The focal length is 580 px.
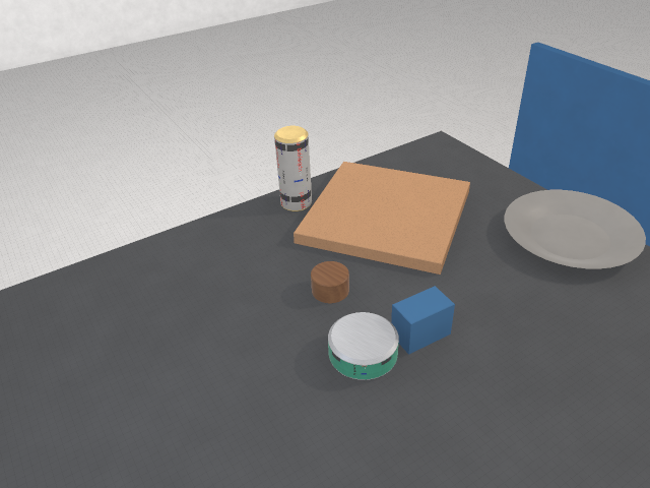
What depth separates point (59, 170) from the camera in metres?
2.558

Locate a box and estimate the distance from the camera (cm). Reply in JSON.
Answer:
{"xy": [386, 217], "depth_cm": 91.2}

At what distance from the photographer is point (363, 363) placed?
0.668m

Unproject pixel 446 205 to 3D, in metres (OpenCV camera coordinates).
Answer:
(0.194, -0.061, 0.930)

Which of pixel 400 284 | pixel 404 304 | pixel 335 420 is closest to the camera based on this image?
pixel 335 420

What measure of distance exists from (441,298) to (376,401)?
15.0 cm

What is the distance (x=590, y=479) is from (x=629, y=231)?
429 mm

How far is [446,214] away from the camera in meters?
0.913

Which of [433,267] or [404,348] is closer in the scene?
[404,348]

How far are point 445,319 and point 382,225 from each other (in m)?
0.225

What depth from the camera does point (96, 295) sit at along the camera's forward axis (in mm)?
822

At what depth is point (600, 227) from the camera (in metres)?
0.901

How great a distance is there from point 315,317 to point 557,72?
2.540ft

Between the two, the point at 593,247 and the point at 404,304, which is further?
the point at 593,247

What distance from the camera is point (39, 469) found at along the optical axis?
61.1 centimetres

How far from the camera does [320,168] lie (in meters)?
2.497

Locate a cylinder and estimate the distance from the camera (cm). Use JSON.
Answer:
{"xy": [330, 282], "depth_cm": 77.8}

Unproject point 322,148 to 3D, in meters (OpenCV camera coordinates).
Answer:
(-0.011, -0.429, 2.630)

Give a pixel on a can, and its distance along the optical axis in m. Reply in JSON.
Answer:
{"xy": [363, 346], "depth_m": 0.684}

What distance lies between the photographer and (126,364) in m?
0.720
